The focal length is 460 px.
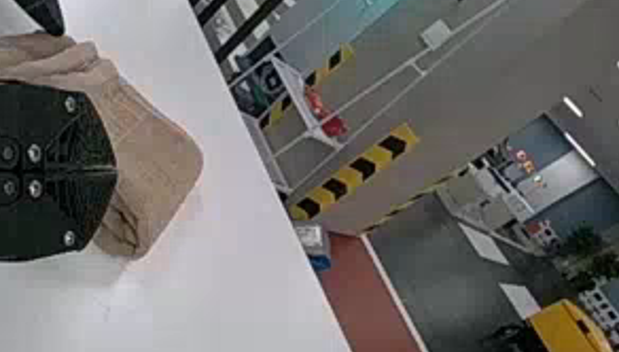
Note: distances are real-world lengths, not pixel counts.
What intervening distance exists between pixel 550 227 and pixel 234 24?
39.621 ft

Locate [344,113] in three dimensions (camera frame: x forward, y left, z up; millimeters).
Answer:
(2489, -181, 337)

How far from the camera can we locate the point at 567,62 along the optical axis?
92.72 inches

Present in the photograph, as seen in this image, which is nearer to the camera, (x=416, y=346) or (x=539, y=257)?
(x=416, y=346)

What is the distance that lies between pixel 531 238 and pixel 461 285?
31.099 ft

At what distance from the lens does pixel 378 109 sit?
7.825 feet

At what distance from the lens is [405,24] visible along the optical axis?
2.437 m

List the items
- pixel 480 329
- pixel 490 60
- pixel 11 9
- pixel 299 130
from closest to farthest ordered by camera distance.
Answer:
pixel 11 9
pixel 490 60
pixel 299 130
pixel 480 329

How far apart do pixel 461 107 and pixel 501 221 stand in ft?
21.489

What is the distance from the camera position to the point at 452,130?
244.1cm

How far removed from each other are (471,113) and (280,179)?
1.044 meters

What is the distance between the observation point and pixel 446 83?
224.2cm

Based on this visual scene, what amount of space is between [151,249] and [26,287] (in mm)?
125

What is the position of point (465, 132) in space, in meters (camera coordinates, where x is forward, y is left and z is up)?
(2.519, -0.820, 0.233)

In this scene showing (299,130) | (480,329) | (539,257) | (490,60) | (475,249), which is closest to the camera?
(490,60)

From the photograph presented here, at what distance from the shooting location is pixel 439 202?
6.693 m

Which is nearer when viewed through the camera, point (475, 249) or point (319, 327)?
point (319, 327)

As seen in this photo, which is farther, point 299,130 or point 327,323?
point 299,130

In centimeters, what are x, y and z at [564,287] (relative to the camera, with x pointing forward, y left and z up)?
(1254.3, -659.0, -288.4)

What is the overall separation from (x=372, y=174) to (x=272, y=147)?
0.651m

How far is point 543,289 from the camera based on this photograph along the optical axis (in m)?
9.518

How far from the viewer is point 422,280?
12.644 feet

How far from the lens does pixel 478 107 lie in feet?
7.668
